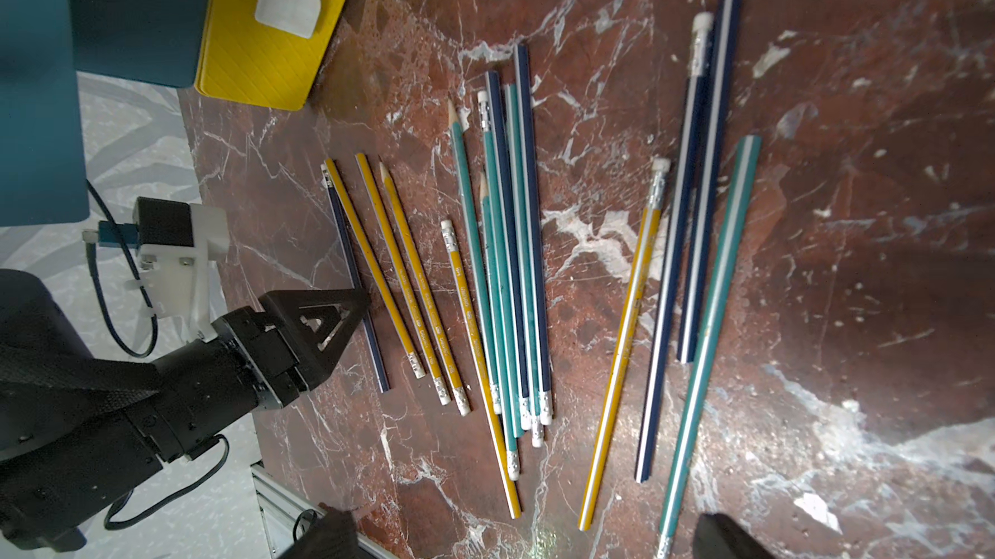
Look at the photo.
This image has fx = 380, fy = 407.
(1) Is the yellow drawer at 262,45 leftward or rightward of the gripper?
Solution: Should be left.
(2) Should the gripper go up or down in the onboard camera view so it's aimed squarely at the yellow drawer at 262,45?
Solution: Move up in the image.
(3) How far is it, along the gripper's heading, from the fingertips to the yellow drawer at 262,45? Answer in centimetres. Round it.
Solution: 25 cm more.
